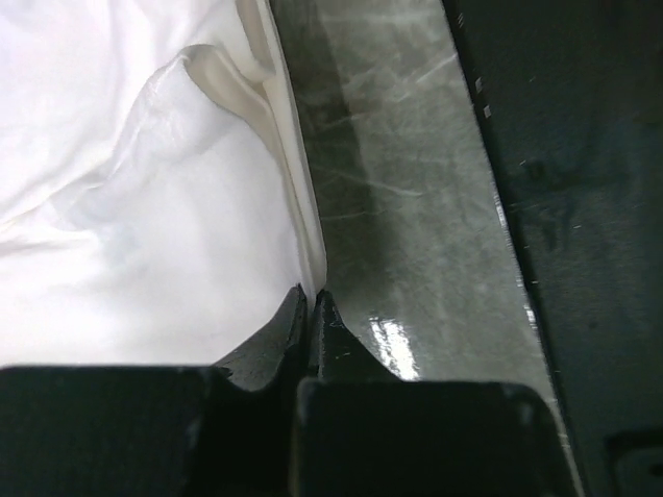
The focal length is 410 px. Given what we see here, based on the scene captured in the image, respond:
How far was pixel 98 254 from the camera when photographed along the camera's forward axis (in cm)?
21.5

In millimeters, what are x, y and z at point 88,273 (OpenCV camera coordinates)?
(-133, 14, 220)

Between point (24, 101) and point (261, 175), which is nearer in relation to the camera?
point (261, 175)

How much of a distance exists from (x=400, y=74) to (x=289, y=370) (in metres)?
0.14

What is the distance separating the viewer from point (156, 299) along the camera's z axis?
21.7 centimetres

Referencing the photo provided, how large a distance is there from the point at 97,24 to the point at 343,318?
0.18 metres

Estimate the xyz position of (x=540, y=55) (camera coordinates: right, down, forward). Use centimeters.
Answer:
(8.0, -7.4, 15.6)

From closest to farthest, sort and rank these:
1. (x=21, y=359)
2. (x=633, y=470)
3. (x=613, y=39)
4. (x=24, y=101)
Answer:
(x=613, y=39) → (x=633, y=470) → (x=24, y=101) → (x=21, y=359)

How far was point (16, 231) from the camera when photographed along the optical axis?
0.744 ft

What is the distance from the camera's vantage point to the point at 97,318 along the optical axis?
9.15 inches

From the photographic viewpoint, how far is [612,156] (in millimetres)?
155

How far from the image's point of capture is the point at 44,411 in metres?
0.03

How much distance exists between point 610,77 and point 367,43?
94 mm

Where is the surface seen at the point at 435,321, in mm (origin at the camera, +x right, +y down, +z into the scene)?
(47, 33, 186)

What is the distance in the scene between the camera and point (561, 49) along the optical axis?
154 millimetres

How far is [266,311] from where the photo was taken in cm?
20.3

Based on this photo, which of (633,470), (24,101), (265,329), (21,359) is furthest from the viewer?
(21,359)

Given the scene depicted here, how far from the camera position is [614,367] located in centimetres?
16.8

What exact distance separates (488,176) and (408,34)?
6.8 centimetres

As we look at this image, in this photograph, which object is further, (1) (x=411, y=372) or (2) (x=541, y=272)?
(1) (x=411, y=372)

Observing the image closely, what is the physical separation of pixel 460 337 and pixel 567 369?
4.6 cm

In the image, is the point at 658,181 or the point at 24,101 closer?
the point at 658,181

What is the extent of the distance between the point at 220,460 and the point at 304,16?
0.18m
